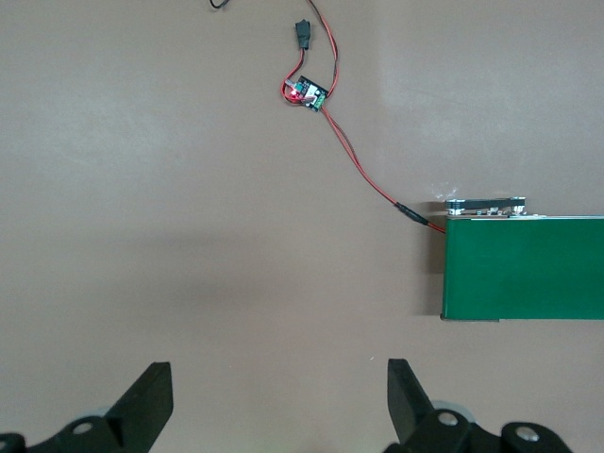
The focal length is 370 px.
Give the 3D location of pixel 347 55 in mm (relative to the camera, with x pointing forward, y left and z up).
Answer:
(547, -64, 264)

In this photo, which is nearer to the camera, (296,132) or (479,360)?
(296,132)

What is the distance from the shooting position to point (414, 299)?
23.84 inches

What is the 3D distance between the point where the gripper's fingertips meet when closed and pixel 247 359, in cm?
51.4

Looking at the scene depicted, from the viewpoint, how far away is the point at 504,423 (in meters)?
0.633

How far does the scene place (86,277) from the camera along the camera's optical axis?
2.082 ft

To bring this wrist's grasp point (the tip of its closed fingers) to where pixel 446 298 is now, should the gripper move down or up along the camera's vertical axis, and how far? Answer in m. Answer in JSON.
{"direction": "down", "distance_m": 0.038}

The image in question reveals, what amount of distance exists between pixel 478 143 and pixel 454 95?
3.21 inches

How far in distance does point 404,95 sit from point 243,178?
280 millimetres

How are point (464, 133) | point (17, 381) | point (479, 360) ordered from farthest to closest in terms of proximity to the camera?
point (17, 381) → point (479, 360) → point (464, 133)

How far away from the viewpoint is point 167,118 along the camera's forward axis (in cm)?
58.0

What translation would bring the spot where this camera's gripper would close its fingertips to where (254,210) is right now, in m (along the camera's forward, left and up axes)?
(0.432, 0.072, 0.094)

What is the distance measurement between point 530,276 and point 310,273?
12.84 inches

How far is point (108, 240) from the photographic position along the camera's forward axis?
62.0 centimetres

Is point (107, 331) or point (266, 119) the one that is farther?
point (107, 331)

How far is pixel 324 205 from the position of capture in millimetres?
587

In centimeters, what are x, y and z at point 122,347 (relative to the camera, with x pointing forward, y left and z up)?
(65.4, 32.9, -21.1)

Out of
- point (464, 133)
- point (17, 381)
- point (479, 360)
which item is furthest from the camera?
point (17, 381)

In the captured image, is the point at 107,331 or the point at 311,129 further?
the point at 107,331

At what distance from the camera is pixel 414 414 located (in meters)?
0.114

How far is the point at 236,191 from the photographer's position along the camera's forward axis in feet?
1.943

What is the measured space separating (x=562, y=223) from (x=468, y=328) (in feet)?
0.726

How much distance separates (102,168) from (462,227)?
1.878 ft

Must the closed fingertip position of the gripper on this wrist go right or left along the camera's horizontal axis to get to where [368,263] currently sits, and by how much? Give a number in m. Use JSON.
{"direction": "right", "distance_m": 0.114}

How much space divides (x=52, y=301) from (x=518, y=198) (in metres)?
0.791

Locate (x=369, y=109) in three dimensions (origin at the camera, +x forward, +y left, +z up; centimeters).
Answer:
(55.8, -9.9, 18.6)

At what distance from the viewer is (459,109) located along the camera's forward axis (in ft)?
1.806
